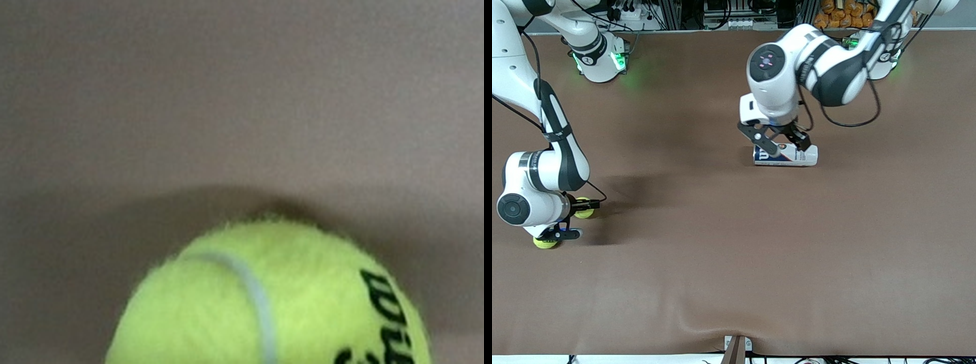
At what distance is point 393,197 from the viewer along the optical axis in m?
0.167

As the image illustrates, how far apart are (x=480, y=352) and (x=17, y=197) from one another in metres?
0.121

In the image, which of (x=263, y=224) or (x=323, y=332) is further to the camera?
(x=263, y=224)

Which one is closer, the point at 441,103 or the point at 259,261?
the point at 259,261

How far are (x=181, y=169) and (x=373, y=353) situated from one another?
0.204 feet

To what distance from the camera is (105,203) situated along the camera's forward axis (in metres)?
0.170

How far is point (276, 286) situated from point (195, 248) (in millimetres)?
22

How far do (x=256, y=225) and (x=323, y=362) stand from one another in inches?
1.42

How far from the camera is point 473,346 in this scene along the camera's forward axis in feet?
0.608

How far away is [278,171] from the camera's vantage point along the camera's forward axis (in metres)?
0.165

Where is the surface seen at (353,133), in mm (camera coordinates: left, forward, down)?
(-25, 160, -11)

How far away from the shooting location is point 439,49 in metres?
0.150

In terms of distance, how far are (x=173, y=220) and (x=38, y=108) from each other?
0.128 feet

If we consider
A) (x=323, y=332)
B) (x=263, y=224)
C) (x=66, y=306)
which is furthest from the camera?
(x=66, y=306)

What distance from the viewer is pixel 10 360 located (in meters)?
0.191

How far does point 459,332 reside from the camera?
0.602ft

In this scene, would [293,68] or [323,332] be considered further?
[293,68]

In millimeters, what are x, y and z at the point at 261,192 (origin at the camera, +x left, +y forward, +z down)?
(-5, 167, 2)

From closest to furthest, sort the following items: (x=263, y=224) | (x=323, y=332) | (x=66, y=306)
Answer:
(x=323, y=332) < (x=263, y=224) < (x=66, y=306)

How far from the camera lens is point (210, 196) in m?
0.168

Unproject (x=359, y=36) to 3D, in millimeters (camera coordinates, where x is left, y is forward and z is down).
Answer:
(-25, 150, -31)

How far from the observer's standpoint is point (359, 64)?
0.153m
